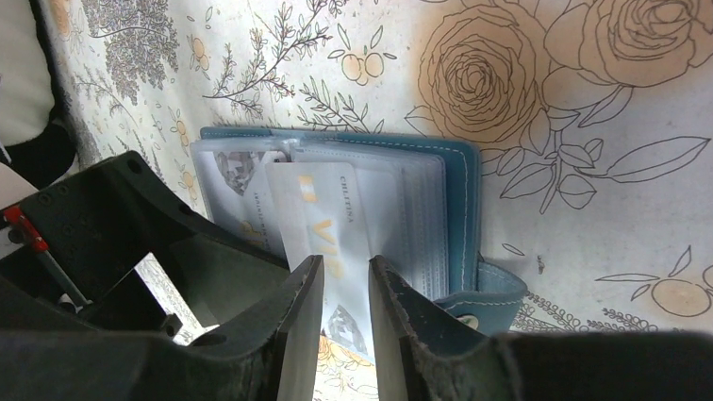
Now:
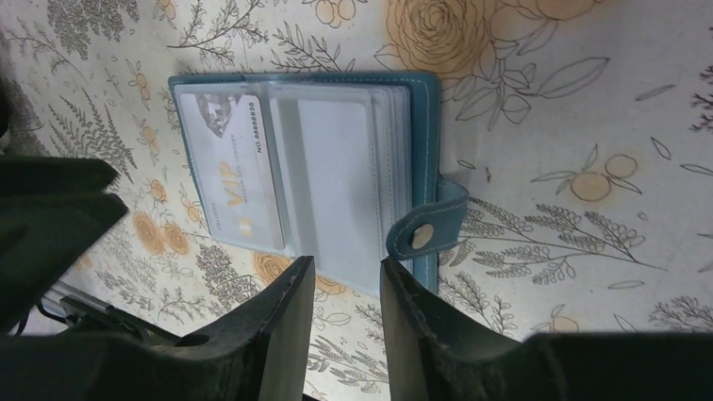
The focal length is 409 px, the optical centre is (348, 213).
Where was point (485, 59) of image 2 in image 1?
[536, 130]
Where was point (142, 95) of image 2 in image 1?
[182, 142]
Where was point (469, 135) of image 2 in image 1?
[516, 216]
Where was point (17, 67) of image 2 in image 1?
[84, 108]
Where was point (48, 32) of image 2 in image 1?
[107, 78]
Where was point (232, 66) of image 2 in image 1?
[260, 119]
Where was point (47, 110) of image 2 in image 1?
[107, 149]
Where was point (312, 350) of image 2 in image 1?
out of view
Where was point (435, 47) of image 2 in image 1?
[474, 112]
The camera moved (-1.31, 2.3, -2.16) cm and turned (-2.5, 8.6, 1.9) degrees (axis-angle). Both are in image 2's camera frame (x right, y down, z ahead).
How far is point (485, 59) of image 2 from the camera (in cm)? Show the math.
In image 1: (536, 130)
Lens distortion: small
Corrected for the turn = (536, 130) rotated by (2.5, -8.6, -1.9) degrees = (464, 111)
Shift in y = 111 - 59 = 52 px
Pixels from centre = 111 - 213 = -102 px
Depth = (focal length · move down - pixels from centre · move ahead) / shift = (409 · 2.3 - (-102) · (-2.16)) / 52 = (940.7 - 220.32) / 52 = 720.38 / 52 = 13.9 cm
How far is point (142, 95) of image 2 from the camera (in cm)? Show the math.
In image 1: (182, 142)
Lens distortion: small
Corrected for the turn = (182, 142) rotated by (2.5, -8.6, -1.9) degrees = (100, 124)
Shift in x = 100 - 142 = -42 px
Pixels from centre = 100 - 348 = -248 px
Depth = (focal length · move right - pixels from centre · move ahead) / shift = (409 · (-1.31) - (-248) · (-2.16)) / (-42) = (-535.79 - 535.68) / (-42) = -1071.47 / (-42) = 25.5 cm
